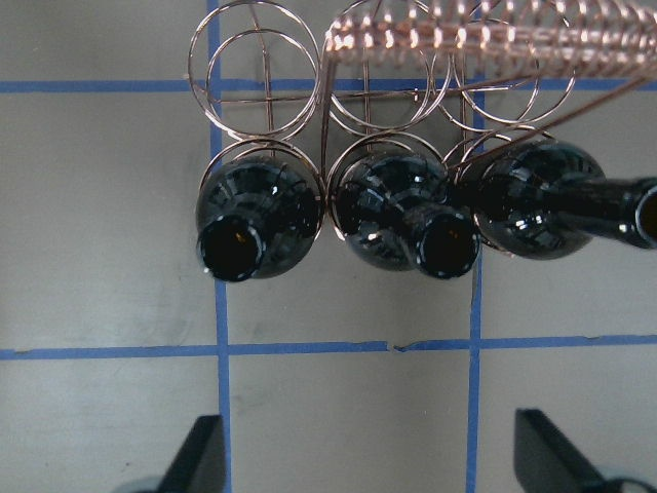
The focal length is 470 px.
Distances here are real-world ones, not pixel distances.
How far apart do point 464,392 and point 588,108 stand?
28.9cm

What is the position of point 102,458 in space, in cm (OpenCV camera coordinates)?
(-22.0, 20.4, 44.8)

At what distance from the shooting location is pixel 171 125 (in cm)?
42.0

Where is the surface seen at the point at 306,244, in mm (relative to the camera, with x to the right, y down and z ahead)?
(-16, 1, 274)

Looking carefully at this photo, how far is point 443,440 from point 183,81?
1.354 feet

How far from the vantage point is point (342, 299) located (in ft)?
1.45

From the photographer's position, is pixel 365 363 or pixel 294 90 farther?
pixel 365 363

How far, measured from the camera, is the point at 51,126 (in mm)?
415

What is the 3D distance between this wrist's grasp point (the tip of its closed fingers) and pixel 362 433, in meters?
0.32

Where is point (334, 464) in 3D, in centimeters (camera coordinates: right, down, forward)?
(0.0, 21.4, 45.9)

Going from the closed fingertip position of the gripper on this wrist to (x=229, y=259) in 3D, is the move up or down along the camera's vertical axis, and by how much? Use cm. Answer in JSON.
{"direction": "up", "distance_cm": 5.4}

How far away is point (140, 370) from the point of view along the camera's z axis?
0.44 metres

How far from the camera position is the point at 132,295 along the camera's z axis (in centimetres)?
43.4

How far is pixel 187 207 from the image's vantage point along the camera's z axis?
428 mm

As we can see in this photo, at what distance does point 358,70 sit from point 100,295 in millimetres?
309

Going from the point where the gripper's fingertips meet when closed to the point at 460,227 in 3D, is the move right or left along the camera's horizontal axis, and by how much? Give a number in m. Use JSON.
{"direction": "right", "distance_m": 0.039}

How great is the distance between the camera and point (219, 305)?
0.44 metres

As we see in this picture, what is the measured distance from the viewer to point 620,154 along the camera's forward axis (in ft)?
1.44

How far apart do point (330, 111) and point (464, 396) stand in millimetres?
298

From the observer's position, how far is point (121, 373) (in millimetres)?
440

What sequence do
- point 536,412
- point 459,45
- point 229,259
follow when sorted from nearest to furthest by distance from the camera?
point 459,45
point 536,412
point 229,259

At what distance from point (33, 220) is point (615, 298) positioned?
0.55 meters

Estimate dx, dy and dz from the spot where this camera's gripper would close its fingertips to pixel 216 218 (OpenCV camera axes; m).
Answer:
(-0.055, -0.070, 0.019)

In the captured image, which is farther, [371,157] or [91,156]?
[91,156]

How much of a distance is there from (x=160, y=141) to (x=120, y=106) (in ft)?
0.15

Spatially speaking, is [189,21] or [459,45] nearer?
[459,45]

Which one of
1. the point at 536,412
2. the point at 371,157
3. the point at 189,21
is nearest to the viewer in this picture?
the point at 536,412
